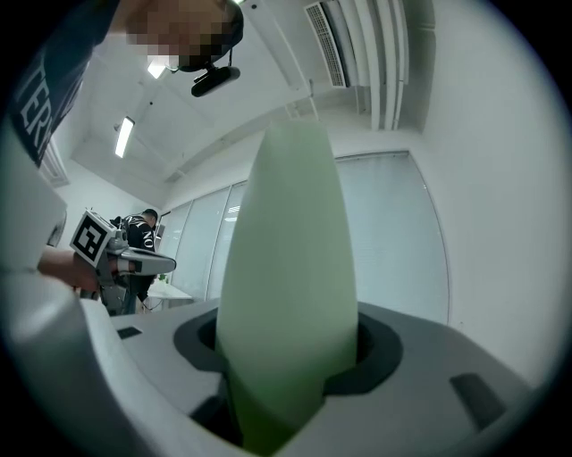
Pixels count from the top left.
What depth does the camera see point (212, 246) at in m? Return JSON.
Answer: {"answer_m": 1.55}
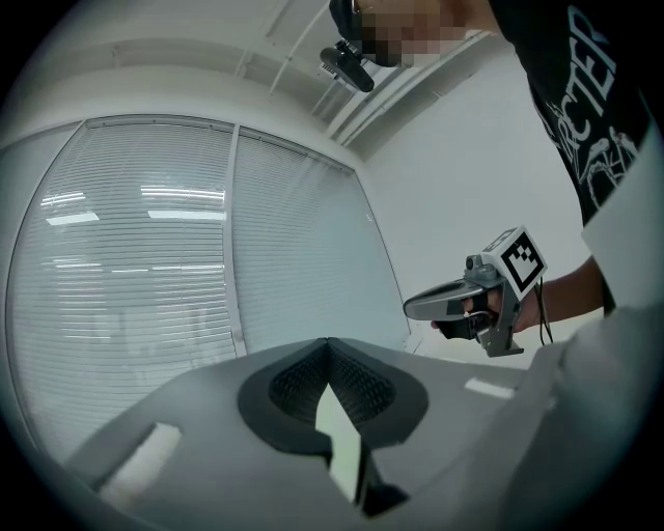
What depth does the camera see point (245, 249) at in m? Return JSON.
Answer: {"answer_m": 0.58}
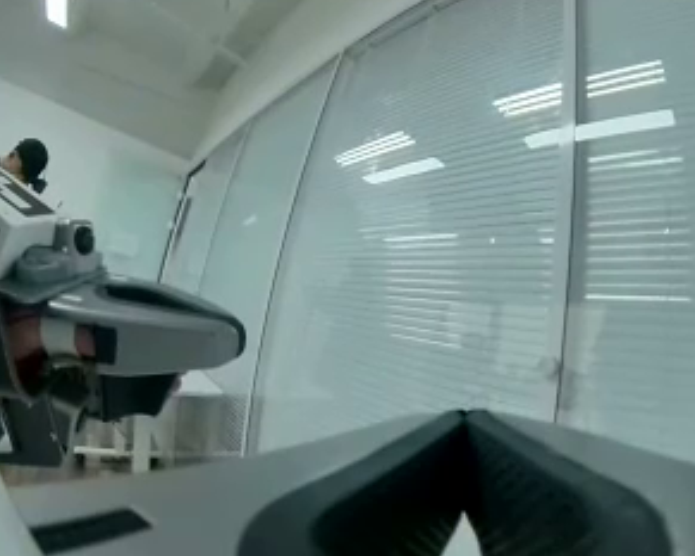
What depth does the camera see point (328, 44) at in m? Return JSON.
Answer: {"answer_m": 1.74}
